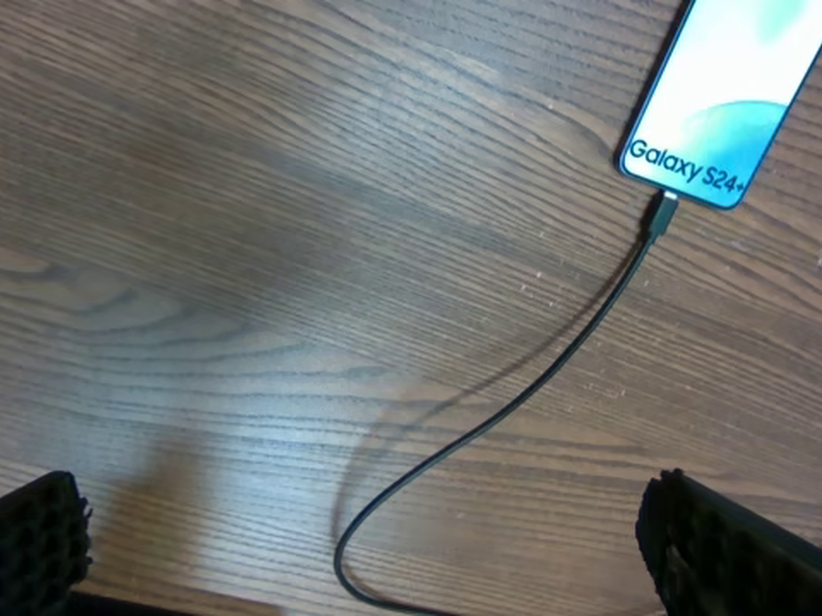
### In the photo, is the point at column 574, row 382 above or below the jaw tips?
The point at column 574, row 382 appears above the jaw tips in the photo.

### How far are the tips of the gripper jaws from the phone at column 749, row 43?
Estimated at 12.0 inches.

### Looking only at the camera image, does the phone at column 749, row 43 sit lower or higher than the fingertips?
In the camera image, the phone at column 749, row 43 appears higher than the fingertips.

